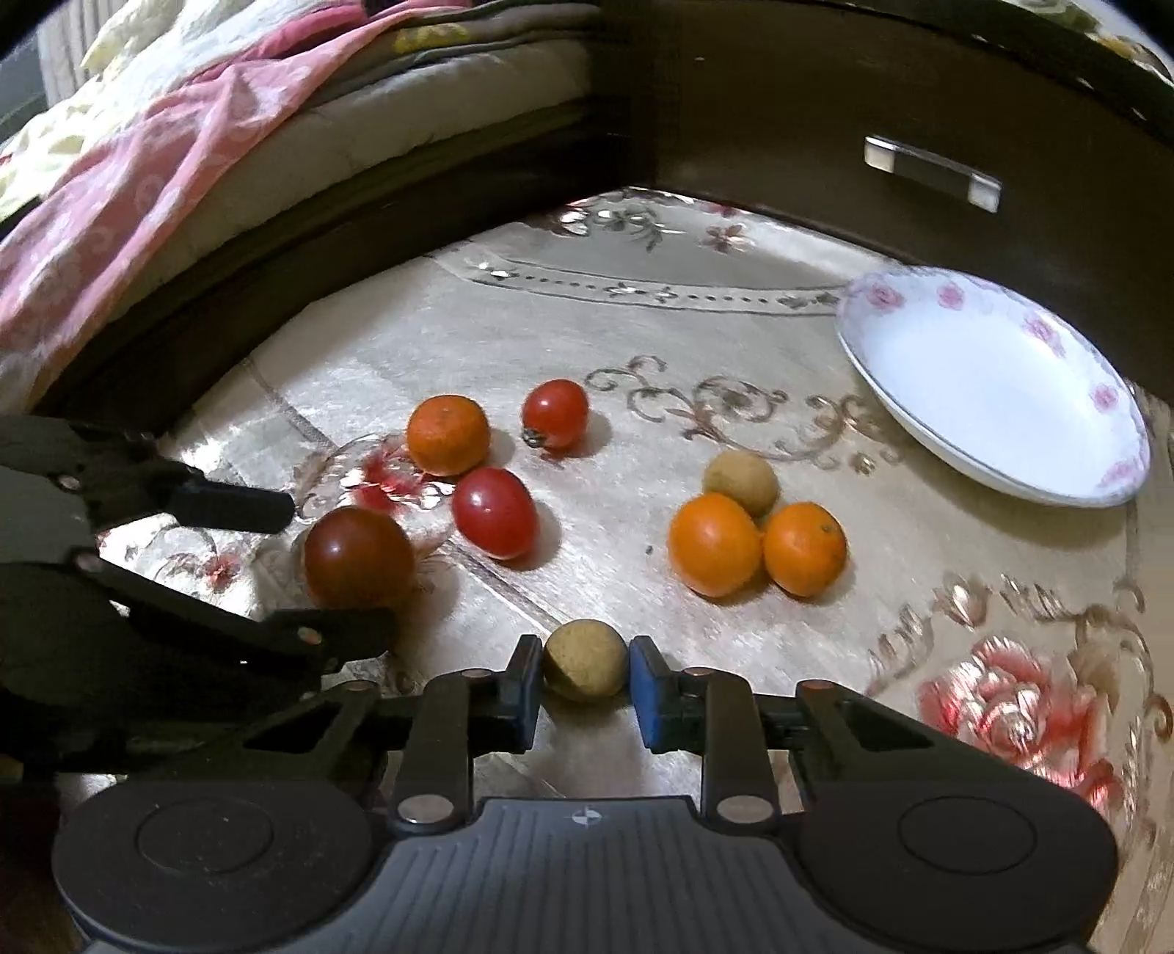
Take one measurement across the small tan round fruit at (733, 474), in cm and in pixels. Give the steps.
Actual size ≈ 2.8 cm
Opposite edges: (709, 462), (778, 498)
Apparent size = √((778 − 709)² + (498 − 462)²) = 78 px
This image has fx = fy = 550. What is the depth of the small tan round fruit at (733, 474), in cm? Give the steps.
Distance from the camera = focal length × actual size ÷ apparent size = 550 × 2.8 ÷ 78 = 19.7 cm
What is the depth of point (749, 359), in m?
0.255
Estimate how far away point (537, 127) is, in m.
0.359
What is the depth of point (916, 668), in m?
0.151
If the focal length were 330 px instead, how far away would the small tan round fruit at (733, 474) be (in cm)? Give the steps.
Distance from the camera = focal length × actual size ÷ apparent size = 330 × 2.8 ÷ 78 = 11.8 cm
